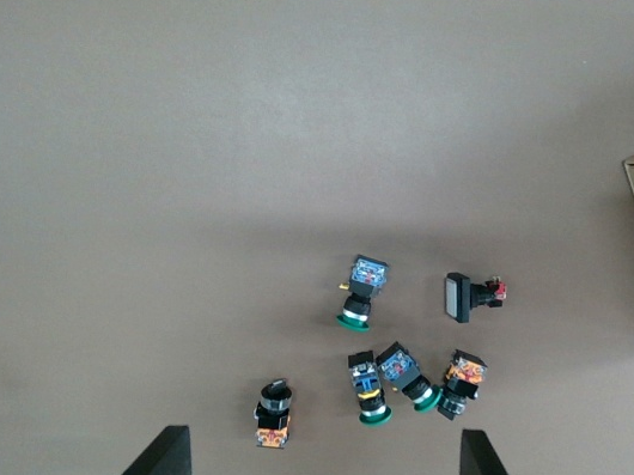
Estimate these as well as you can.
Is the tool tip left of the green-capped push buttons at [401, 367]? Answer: Yep.
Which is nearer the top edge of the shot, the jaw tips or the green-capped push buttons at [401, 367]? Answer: The green-capped push buttons at [401, 367].
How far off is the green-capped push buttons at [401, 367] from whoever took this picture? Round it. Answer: 51cm.
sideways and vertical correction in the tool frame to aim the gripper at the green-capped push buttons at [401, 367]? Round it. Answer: Right 6cm, down 9cm.
